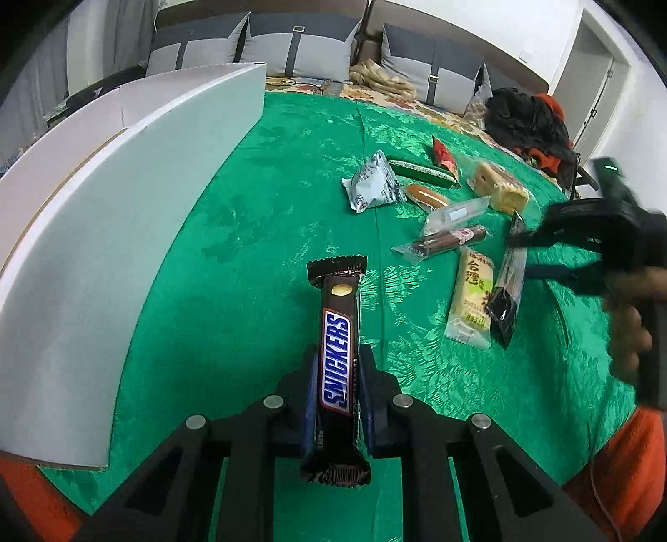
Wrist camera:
Query: So which is further, the green stick at x=421, y=171 or the brown stick packet at x=446, y=241?
Result: the green stick
Query: which is deeper the wrapped yellow cake at x=502, y=190 or the Snickers at x=339, y=362
Result: the wrapped yellow cake
Query: Which one's further back, the red sachet at x=444, y=156 or the small bun at x=427, y=194?
Result: the red sachet
Query: What is the range offset of the silver-white pouch at x=370, y=187 behind the pale green-and-yellow bar at x=471, y=300? Round it.
Result: around 5 centimetres
Query: Compared with the cloth at x=259, y=259, is the point at x=280, y=195 closer to the camera? Yes or no?
Result: no
Query: depth of the point at x=233, y=436
Round it.
Result: around 6 centimetres
